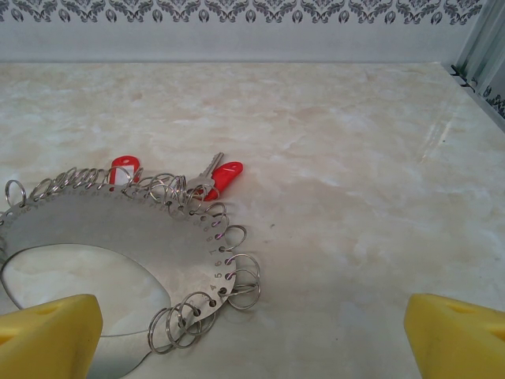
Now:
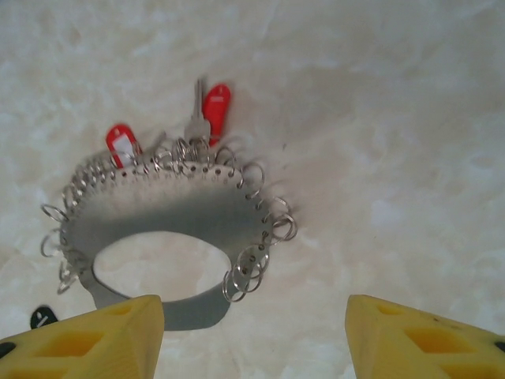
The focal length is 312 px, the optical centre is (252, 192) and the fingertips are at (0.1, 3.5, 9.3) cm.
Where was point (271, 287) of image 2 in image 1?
[204, 354]
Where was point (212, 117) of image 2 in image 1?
[219, 180]
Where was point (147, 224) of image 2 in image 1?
[102, 240]
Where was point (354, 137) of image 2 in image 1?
[338, 241]
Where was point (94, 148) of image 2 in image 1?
[95, 165]
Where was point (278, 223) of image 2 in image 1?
[241, 287]
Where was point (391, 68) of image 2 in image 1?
[380, 203]
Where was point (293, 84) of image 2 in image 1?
[297, 185]
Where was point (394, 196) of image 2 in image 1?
[365, 303]
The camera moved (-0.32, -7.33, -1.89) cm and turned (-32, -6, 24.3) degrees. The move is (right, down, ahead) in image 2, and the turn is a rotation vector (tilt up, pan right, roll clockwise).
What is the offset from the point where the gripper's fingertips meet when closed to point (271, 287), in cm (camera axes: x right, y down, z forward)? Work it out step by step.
Same point in image 1: (204, 354)
Lens distortion: small
Corrected for the turn = (204, 354) rotated by (32, 6, -24.3) degrees = (268, 169)
Parallax in y = 169 − 287 = -118 px
Pixels from centre = 169 − 192 = -23 px
Depth = (focal length × move down − pixels from centre × move ahead) ÷ parallax = (312 × (-7.33) − (-23) × (-1.89)) ÷ (-118) = (-2286.96 − 43.47) ÷ (-118) = -2330.43 ÷ (-118) = 19.7 cm
Right of the camera = (x − centre x) × depth ÷ focal length = (271 − 252) × 19.7 ÷ 312 = 1.2 cm
Down from the camera = (y − centre y) × depth ÷ focal length = (287 − 192) × 19.7 ÷ 312 = 6.0 cm
Offset = (right, down, depth) − fingertips = (1.2, 6.0, 19.7) − (0.1, 3.5, 9.3) = (1.1, 2.5, 10.4) cm
Between the fingers? no
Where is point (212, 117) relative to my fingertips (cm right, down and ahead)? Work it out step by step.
Same point in image 1: (219, 180)
Lens distortion: small
Corrected for the turn = (219, 180) rotated by (32, 6, -24.3) degrees = (204, -1)
Parallax in y = -1 − 117 = -118 px
Pixels from centre = -1 − 192 = -193 px
Depth = (focal length × move down − pixels from centre × move ahead) ÷ parallax = (312 × (-7.33) − (-193) × (-1.89)) ÷ (-118) = (-2286.96 − 364.77) ÷ (-118) = -2651.73 ÷ (-118) = 22.5 cm
Right of the camera = (x − centre x) × depth ÷ focal length = (212 − 252) × 22.5 ÷ 312 = -2.9 cm
Down from the camera = (y − centre y) × depth ÷ focal length = (117 − 192) × 22.5 ÷ 312 = -5.4 cm
Offset = (right, down, depth) − fingertips = (-2.9, -5.4, 22.5) − (0.1, 3.5, 9.3) = (-3.0, -8.9, 13.2) cm
Between the fingers? no
